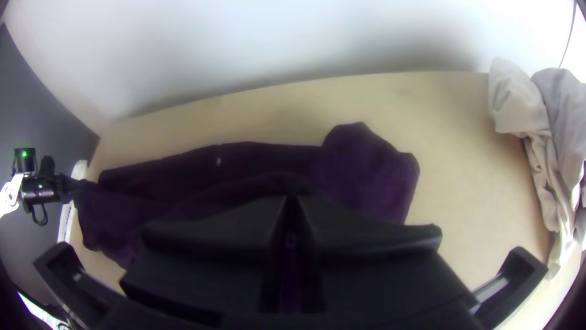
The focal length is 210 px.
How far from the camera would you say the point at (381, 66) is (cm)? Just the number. 39.6
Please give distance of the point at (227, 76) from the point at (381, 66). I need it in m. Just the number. 0.354
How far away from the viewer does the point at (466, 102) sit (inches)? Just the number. 7.8
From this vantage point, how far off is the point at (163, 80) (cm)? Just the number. 50.0
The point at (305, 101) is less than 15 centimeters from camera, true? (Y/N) N.
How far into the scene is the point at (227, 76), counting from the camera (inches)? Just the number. 18.7
